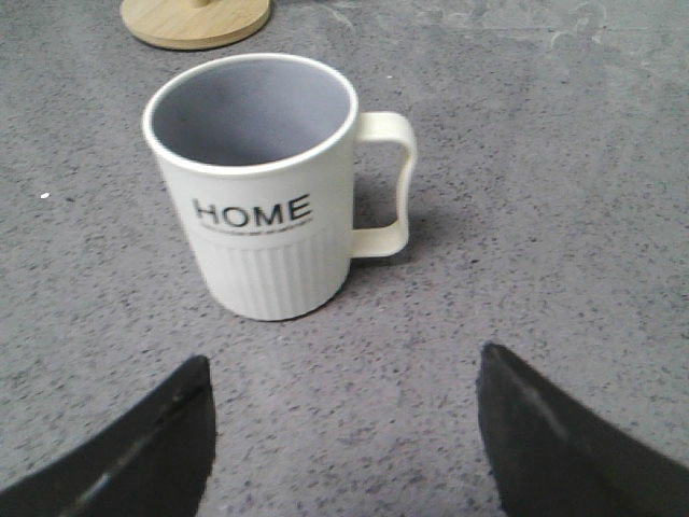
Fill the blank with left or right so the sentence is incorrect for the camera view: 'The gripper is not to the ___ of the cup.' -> Right
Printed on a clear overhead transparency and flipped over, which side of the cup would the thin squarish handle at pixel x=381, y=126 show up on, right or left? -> Left
